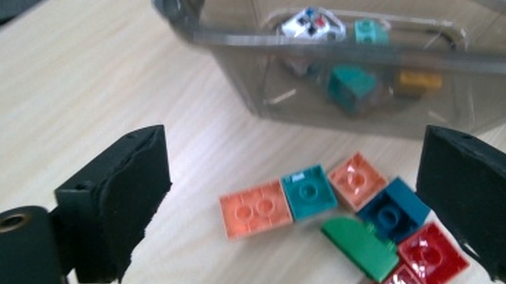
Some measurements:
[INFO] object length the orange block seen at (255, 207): 0.046 meters.
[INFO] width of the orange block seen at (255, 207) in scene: 0.031 meters.
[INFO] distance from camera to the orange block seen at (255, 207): 0.217 meters.
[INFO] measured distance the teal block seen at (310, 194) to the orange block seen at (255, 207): 0.042 meters.
